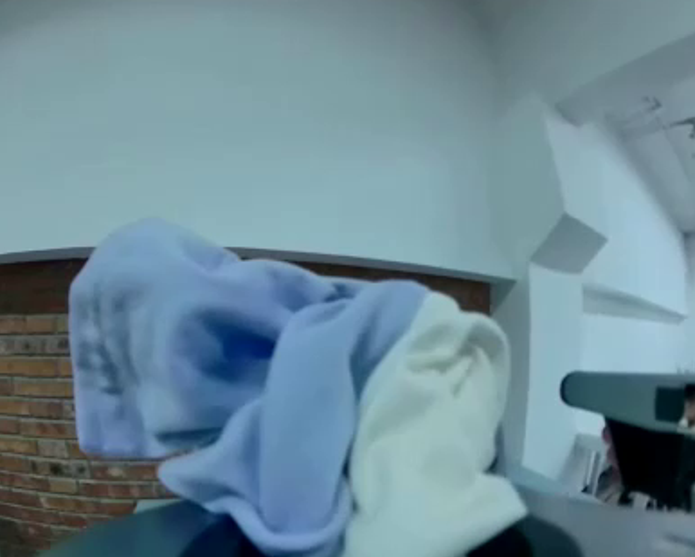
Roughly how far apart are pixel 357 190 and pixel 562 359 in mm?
992

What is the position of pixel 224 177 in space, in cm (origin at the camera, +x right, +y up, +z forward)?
(-29.2, 24.7, 63.0)

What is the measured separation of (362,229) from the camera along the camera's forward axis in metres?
0.723

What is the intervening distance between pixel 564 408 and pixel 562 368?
0.178m

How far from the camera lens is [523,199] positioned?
891 millimetres

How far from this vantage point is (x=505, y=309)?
93.8 cm

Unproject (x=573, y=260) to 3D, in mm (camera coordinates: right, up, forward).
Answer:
(900, 112, 907)

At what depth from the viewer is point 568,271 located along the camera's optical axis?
3.102 feet

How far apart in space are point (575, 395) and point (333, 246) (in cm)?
60.4

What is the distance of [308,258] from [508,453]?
994 mm

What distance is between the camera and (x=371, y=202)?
29.36 inches

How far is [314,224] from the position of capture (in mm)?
681

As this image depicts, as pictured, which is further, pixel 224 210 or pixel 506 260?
pixel 506 260

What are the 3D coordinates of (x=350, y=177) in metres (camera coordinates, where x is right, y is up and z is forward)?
(0.005, 0.273, 0.738)

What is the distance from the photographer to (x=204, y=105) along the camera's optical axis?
0.643 metres

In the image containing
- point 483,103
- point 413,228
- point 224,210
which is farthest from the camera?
point 483,103

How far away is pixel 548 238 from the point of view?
80.4 cm

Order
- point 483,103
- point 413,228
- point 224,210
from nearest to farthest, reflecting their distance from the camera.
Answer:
point 224,210, point 413,228, point 483,103

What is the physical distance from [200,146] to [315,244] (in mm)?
377

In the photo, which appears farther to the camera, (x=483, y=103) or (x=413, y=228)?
(x=483, y=103)

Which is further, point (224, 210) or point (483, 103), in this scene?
point (483, 103)

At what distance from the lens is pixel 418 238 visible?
2.549ft

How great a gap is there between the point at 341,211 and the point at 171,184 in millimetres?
412
